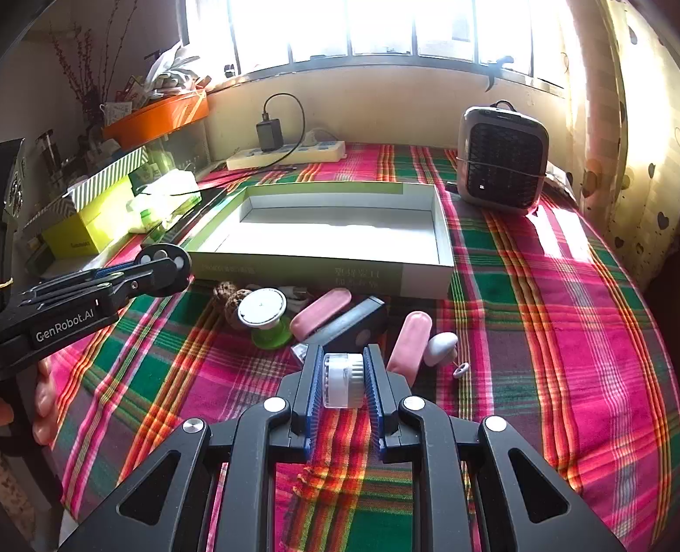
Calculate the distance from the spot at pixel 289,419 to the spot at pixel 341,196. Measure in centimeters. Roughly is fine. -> 28 cm.
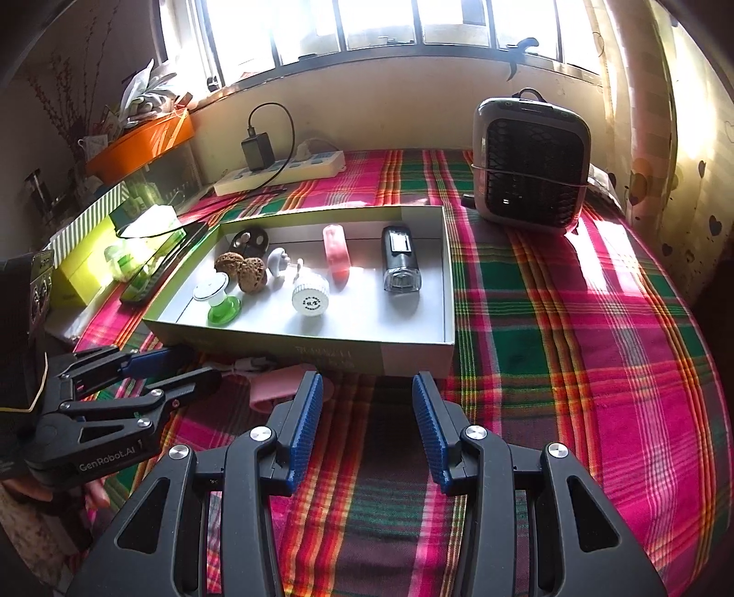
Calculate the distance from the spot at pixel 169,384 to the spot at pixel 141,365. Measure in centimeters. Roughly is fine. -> 5 cm.
